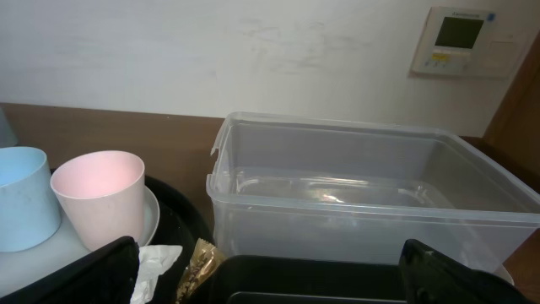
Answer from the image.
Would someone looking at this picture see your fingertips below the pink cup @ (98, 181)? yes
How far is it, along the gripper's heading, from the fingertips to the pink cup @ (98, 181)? 183 mm
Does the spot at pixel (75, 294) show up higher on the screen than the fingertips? no
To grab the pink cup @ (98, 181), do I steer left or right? left
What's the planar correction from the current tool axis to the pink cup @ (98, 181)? 186 mm to the left, 81 mm down
